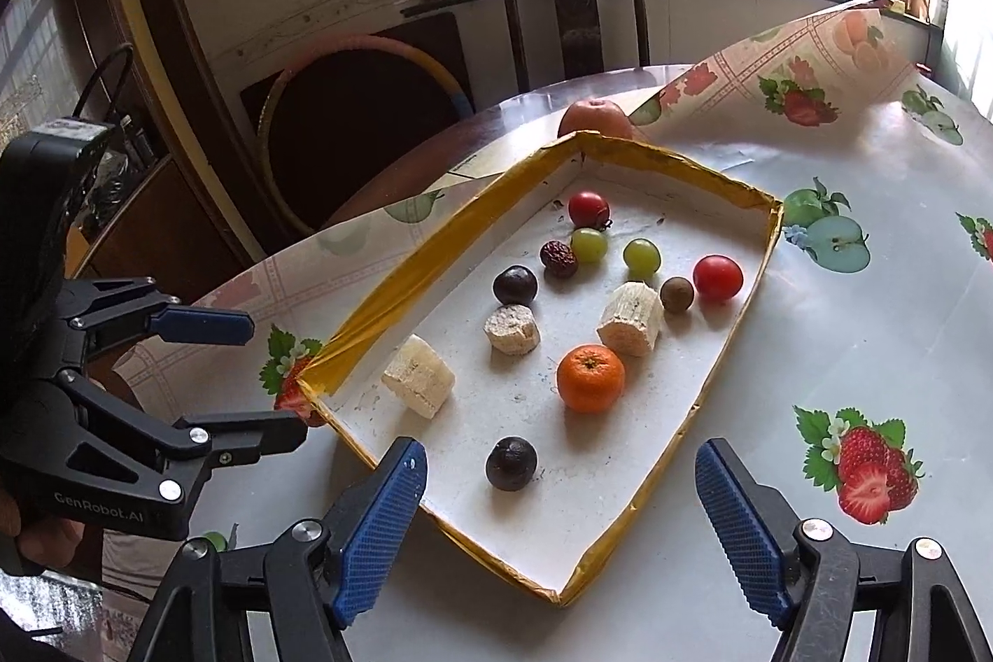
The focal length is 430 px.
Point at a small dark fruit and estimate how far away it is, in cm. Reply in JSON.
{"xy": [510, 467], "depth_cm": 19.6}
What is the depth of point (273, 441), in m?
0.132
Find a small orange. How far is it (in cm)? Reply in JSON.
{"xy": [591, 372], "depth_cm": 21.5}
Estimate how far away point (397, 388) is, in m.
0.225
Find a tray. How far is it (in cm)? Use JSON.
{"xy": [548, 537], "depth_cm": 19.1}
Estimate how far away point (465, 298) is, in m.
0.295
